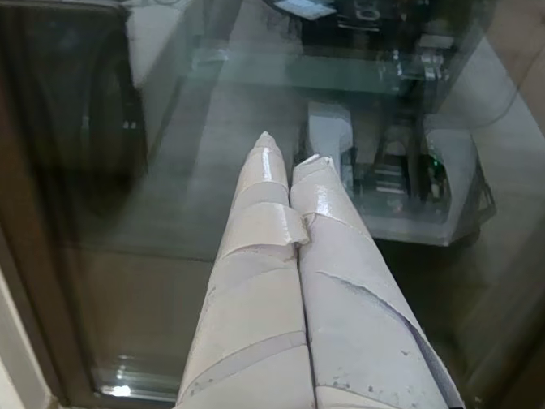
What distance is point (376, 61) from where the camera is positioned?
0.580 m

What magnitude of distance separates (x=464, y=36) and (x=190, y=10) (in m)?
0.281

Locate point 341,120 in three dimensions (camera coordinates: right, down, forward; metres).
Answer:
(0.081, -0.099, 0.634)

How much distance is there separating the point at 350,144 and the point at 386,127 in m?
0.048

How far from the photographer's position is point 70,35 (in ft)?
1.775

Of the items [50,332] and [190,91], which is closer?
[190,91]

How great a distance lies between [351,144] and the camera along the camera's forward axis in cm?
65.9

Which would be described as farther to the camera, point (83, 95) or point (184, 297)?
point (184, 297)

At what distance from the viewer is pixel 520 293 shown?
810mm

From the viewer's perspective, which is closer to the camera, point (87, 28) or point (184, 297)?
point (87, 28)

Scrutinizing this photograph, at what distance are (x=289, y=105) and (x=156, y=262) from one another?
348 millimetres

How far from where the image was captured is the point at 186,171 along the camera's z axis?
0.686 m

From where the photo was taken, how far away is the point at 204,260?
0.819 metres

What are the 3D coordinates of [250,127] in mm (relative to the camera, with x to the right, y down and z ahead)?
(-27, -93, 644)

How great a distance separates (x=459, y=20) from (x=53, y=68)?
16.98 inches

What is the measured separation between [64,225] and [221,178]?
0.792ft

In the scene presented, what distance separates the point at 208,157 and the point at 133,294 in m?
0.324

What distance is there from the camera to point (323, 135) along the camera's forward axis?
0.648 meters

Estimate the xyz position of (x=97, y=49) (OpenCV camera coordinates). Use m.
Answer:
(-0.186, -0.166, 0.554)

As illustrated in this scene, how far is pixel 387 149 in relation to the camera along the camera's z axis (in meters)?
0.660

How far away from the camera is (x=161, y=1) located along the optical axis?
522 millimetres
